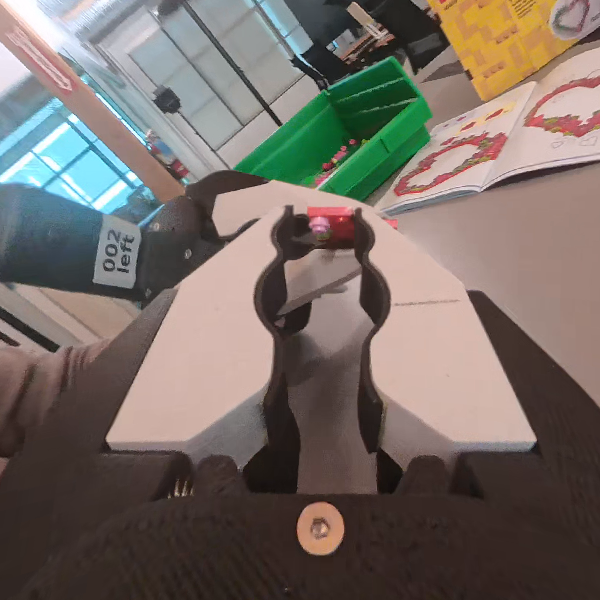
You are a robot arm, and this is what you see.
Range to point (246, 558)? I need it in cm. Point (246, 558) sits about 5.3 centimeters away.
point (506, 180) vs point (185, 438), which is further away The more distant is point (506, 180).
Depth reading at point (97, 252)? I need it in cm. Somewhere near 22.3 centimeters.
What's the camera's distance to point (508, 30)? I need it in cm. Estimated at 36.4 centimeters.
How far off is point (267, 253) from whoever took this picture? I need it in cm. Close to 10.8 centimeters.
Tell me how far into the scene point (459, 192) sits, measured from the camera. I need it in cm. It's 31.5 centimeters away.
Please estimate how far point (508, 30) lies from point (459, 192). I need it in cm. They're about 20.6 centimeters apart.
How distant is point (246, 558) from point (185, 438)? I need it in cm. Looks like 2.2 centimeters.
